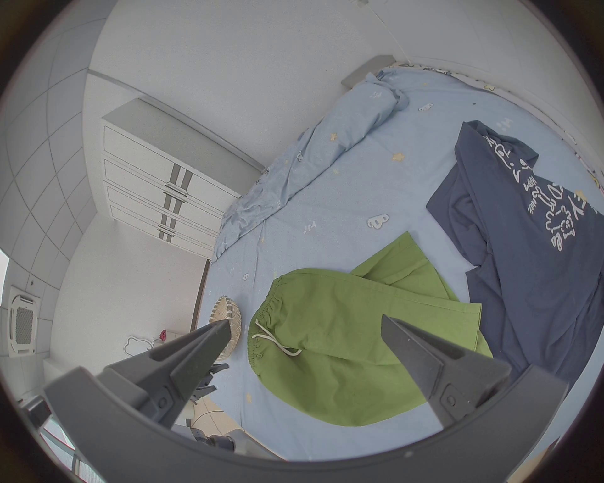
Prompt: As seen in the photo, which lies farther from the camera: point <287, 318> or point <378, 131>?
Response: point <378, 131>

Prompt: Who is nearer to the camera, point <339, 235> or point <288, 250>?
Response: point <339, 235>

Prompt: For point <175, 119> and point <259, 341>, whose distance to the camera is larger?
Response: point <175, 119>

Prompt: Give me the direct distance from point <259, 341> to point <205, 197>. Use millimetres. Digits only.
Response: 1445

